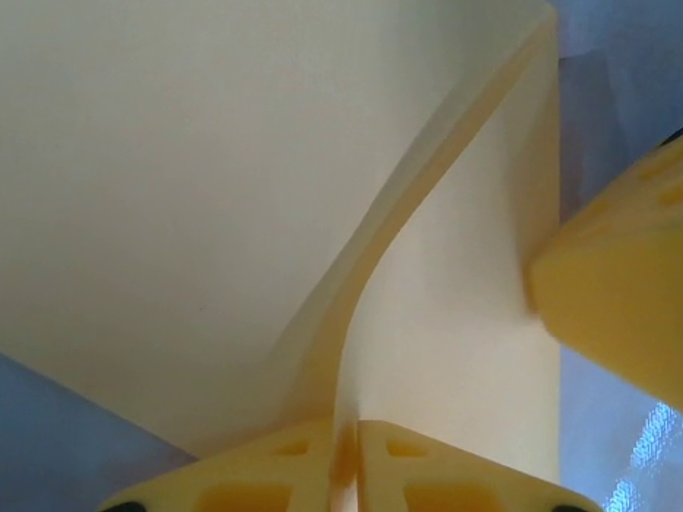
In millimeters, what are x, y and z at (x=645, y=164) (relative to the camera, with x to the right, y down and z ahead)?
(60, -18, 111)

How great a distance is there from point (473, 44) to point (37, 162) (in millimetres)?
73

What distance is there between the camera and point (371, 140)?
0.093 m

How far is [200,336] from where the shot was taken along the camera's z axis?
0.272 feet

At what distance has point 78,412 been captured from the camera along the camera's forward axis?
0.077m

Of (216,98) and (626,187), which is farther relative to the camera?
(626,187)

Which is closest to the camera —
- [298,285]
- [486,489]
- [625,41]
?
[486,489]

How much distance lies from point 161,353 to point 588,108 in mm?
94

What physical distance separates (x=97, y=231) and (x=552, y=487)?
0.065m

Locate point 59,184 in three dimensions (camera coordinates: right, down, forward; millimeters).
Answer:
(-36, -9, 73)

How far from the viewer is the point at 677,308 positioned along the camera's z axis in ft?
0.240

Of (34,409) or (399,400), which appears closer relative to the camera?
(34,409)

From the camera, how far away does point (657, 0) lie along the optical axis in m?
0.122

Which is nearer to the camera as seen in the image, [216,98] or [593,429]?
[216,98]

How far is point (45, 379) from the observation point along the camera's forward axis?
0.244 ft

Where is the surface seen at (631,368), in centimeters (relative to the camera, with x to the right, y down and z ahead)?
(4.3, 1.7, 8.6)

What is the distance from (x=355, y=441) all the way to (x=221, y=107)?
0.176 ft

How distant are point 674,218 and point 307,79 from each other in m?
0.054

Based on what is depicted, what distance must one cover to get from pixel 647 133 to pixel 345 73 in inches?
2.95

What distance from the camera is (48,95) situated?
71mm

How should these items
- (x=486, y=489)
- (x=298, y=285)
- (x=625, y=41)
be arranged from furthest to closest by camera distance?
(x=625, y=41), (x=298, y=285), (x=486, y=489)

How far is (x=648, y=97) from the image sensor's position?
0.404 feet

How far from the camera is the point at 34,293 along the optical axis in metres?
0.073
